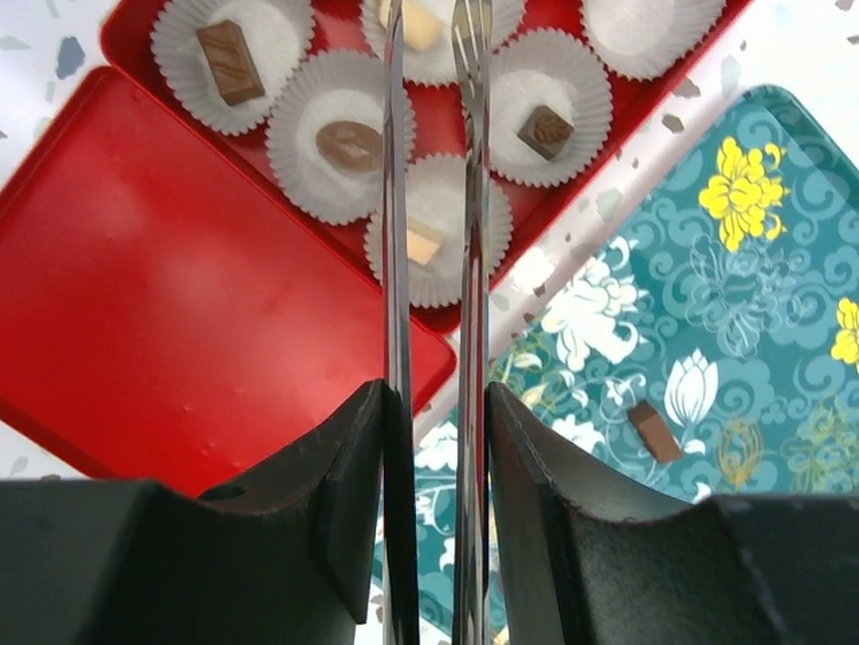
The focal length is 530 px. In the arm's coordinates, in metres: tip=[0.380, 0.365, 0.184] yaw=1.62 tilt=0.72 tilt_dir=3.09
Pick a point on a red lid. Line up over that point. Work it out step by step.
Red lid: at (183, 329)
Where the gripper would land: (414, 324)
Gap right in the picture: about -0.133 m
Gap up in the picture: about -0.007 m
Picture right, in the arm's axes = (cos(yaw), sin(yaw)) = (cos(1.62), sin(1.62)) = (-0.049, 0.999)
Picture up, in the arm's axes = (-sin(yaw), cos(yaw)) = (-0.999, -0.049)
Move = gap right * picture right + gap up * picture up = -0.133 * (-0.049, 0.999) + (-0.007) * (-0.999, -0.049) = (0.014, -0.133) m
Target = tip + move = (0.380, 0.365) + (0.014, -0.133) = (0.394, 0.232) m
Distance to move = sqrt(0.014^2 + (-0.133)^2) = 0.134 m
Already lined up (within 0.02 m)? 0.134 >= 0.02, so no
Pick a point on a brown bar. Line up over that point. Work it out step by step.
Brown bar: at (222, 40)
Where the gripper would land: (414, 324)
Gap right in the picture: about -0.094 m
Gap up in the picture: about 0.141 m
Picture right, in the arm's axes = (cos(yaw), sin(yaw)) = (cos(1.62), sin(1.62)) = (-0.049, 0.999)
Picture up, in the arm's axes = (-sin(yaw), cos(yaw)) = (-0.999, -0.049)
Move = gap right * picture right + gap up * picture up = -0.094 * (-0.049, 0.999) + 0.141 * (-0.999, -0.049) = (-0.136, -0.101) m
Target = tip + move = (0.380, 0.365) + (-0.136, -0.101) = (0.244, 0.264) m
Distance to move = sqrt((-0.136)^2 + (-0.101)^2) = 0.169 m
Already lined up (within 0.02 m)? 0.169 >= 0.02, so no
